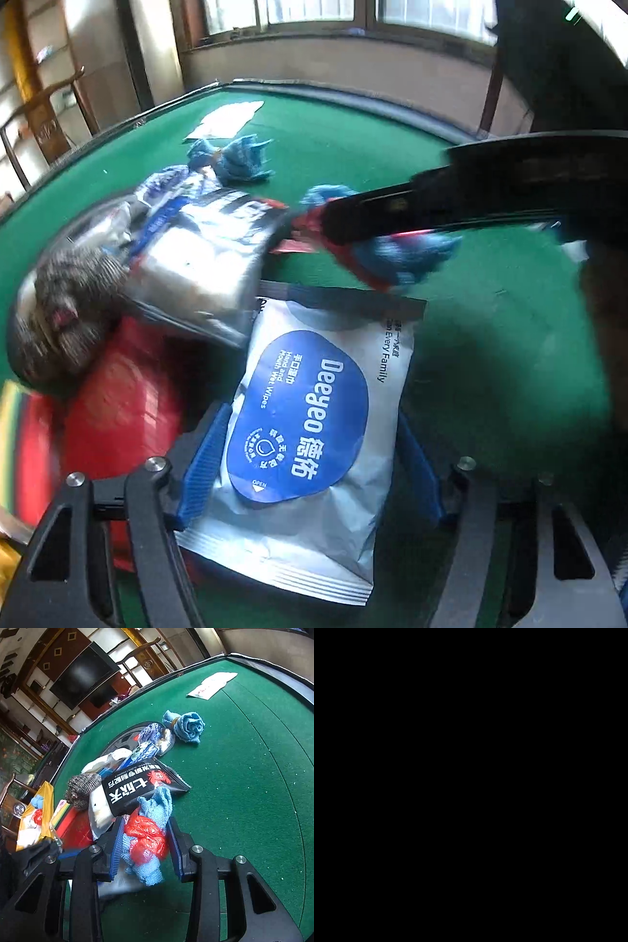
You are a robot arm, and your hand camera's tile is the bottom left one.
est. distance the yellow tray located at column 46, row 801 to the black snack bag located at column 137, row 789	0.365 m
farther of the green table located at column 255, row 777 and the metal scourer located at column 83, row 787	the metal scourer
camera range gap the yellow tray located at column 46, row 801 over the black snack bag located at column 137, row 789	0.196 m
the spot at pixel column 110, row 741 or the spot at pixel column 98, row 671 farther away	the spot at pixel column 98, row 671
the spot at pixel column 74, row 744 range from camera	0.667 m
